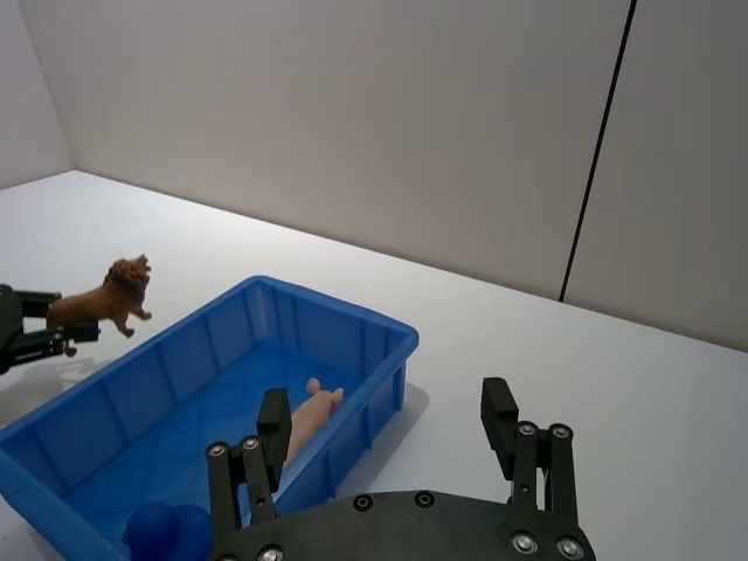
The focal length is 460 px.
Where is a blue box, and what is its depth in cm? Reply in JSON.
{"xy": [340, 340], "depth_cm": 40.8}
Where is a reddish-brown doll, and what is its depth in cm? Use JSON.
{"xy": [106, 303], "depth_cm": 39.0}
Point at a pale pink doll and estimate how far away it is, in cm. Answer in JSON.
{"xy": [306, 423], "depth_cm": 31.6}
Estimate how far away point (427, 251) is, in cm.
59.9
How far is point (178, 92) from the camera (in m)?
0.686
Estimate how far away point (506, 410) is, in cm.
15.2
